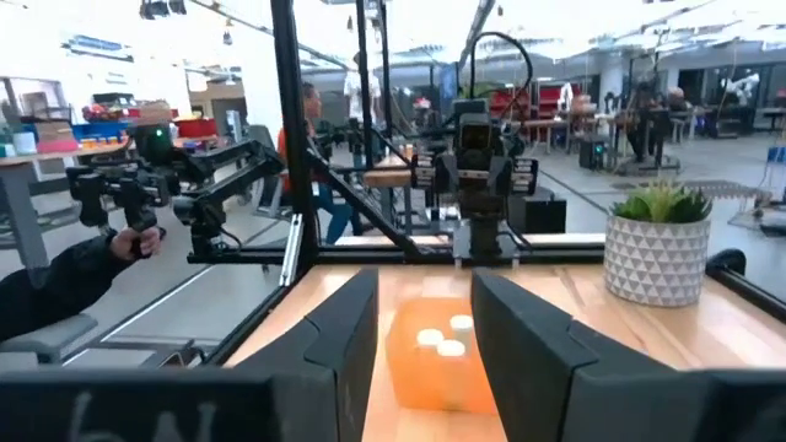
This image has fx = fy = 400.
Q: to get to the white cap at x=451, y=349, which way does the gripper go and how far on each axis
A: 4.8 cm right, 20.2 cm down, 23.1 cm forward
